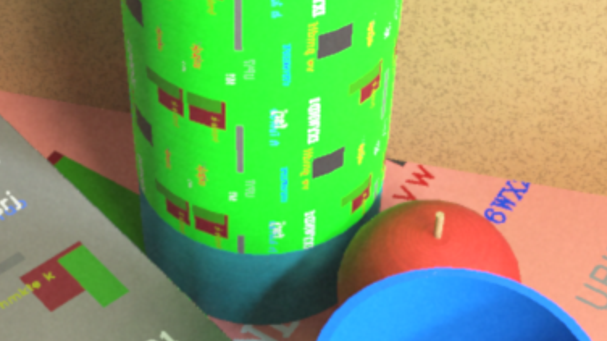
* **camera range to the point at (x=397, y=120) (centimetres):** 53.5
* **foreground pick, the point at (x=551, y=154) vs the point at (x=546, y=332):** point at (x=546, y=332)
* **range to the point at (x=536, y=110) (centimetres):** 51.6
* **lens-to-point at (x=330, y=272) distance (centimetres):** 48.4
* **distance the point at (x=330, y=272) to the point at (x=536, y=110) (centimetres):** 10.0
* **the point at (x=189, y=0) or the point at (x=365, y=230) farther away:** point at (x=365, y=230)
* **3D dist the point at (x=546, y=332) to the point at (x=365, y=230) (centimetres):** 10.4
